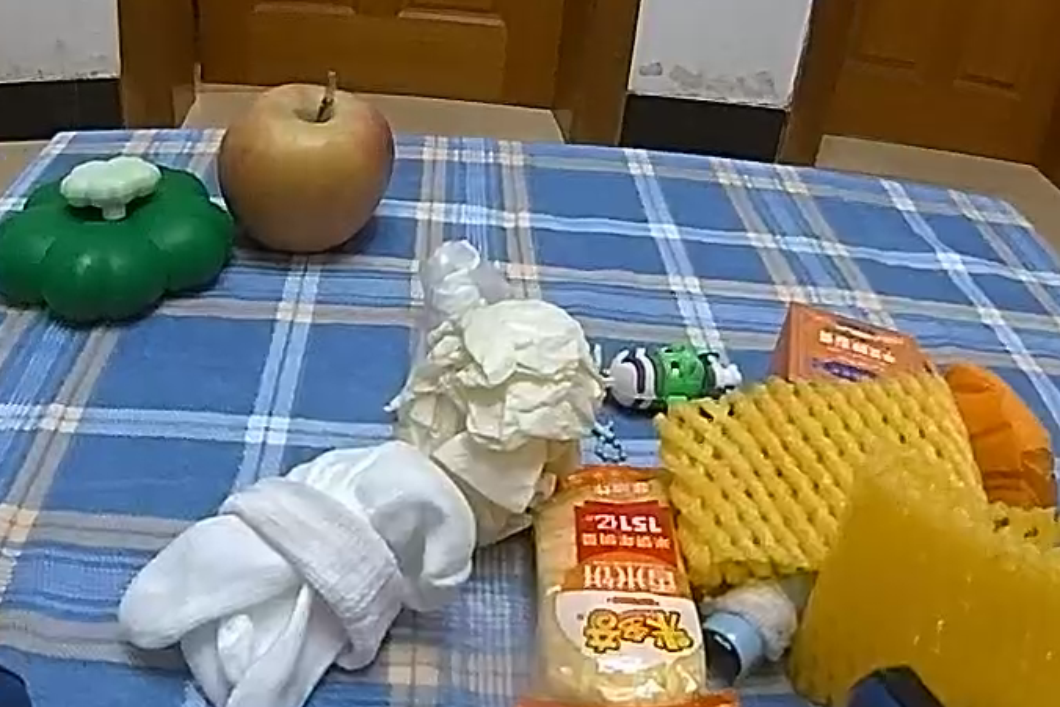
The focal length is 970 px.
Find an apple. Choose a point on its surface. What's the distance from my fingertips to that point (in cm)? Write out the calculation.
Where the fingertips would meet: pixel (445, 644), depth: about 13.1 cm
Apple: pixel (304, 166), depth: about 35.2 cm
Ahead = object depth - fingertip depth = 35.2 - 13.1 = 22.1 cm
Right of the fingertips: about -5.3 cm
Down from the fingertips: about -11.9 cm
Total distance = sqrt(ahead^2 + right^2 + down^2) = sqrt(22.1^2 + (-5.3)^2 + (-11.9)^2) = 25.7 cm
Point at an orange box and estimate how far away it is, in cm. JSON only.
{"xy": [819, 344], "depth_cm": 27.3}
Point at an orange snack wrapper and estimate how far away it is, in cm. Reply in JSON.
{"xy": [618, 627], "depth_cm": 21.4}
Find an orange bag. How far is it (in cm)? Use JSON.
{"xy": [1010, 442], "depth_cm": 22.7}
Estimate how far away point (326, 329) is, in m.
0.340
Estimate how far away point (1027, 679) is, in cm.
17.1
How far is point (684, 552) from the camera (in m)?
0.234
